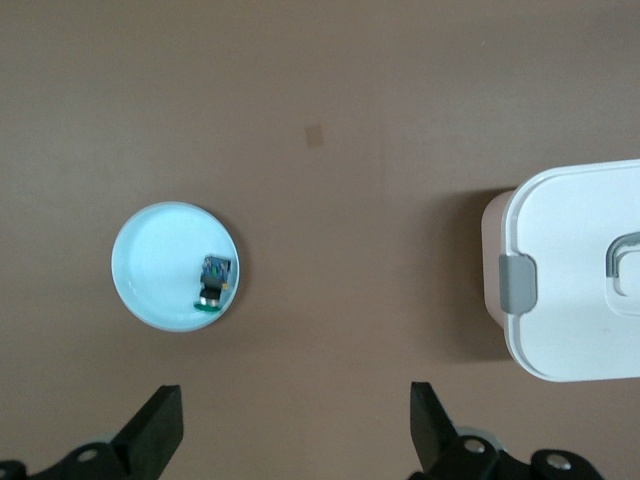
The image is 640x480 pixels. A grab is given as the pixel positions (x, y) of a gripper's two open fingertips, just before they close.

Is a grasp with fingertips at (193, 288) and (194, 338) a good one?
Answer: Yes

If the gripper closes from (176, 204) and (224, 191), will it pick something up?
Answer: No

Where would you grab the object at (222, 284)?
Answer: [[198, 271], [245, 256]]

